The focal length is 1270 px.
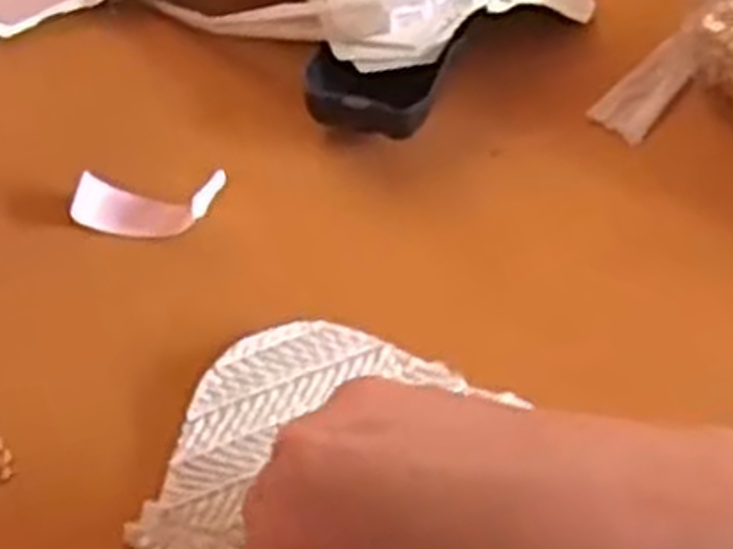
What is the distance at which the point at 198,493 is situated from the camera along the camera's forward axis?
1.279ft

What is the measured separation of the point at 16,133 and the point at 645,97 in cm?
25.1

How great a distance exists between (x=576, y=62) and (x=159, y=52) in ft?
0.568

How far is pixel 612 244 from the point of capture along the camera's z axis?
47.8cm

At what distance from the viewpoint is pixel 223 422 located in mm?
406

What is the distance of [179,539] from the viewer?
38.2cm

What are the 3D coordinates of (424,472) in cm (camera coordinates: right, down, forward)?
(1.2, 4.4, 29.3)

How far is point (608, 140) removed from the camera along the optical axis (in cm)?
51.3

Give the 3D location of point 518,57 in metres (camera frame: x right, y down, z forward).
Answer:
(0.062, -0.092, 0.546)

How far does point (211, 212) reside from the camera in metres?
0.471

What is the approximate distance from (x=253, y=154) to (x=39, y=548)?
177mm

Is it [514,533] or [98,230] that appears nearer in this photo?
[514,533]

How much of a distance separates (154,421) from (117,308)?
0.163 feet

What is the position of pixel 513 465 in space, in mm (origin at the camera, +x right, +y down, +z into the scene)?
(31, 41, 288)

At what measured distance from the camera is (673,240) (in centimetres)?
47.8

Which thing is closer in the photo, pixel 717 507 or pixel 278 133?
pixel 717 507

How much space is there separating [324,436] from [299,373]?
111 millimetres

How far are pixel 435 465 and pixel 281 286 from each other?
0.172m

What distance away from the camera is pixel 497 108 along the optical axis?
52.5cm

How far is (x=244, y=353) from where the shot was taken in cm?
42.0
